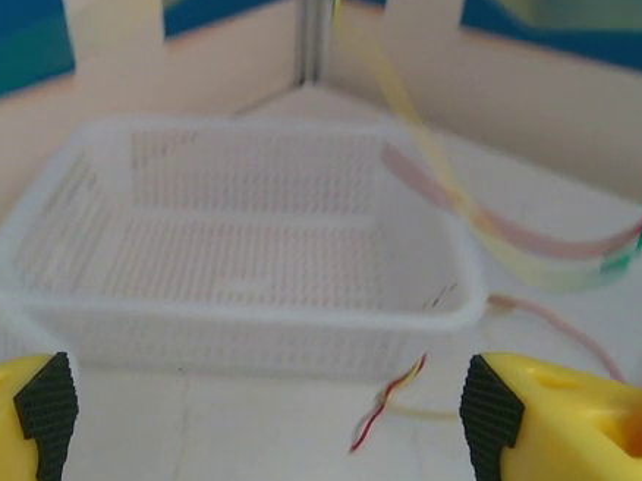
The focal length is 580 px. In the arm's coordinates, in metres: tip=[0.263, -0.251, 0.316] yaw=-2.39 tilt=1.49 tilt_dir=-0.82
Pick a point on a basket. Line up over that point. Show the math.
Basket: at (229, 323)
Where the gripper would land: below the picture
Error right in the picture ≈ -0.025 m
Error up in the picture ≈ 0.203 m
Picture right, in the arm's axes = (cos(yaw), sin(yaw)) = (cos(-2.39), sin(-2.39)) = (-0.731, -0.683)
Picture up, in the arm's axes = (-sin(yaw), cos(yaw)) = (0.683, -0.731)
Move = error right × picture right + error up × picture up = -0.025 × (-0.731, -0.683) + 0.203 × (0.683, -0.731) = (0.157, -0.131) m
Target = tip + move = (0.263, -0.251) + (0.157, -0.131) = (0.420, -0.382) m
Distance to move = √(0.157² + (-0.131)²) = 0.204 m
Lined up before the move (within 0.02 m)? 0.204 ≥ 0.02, so no
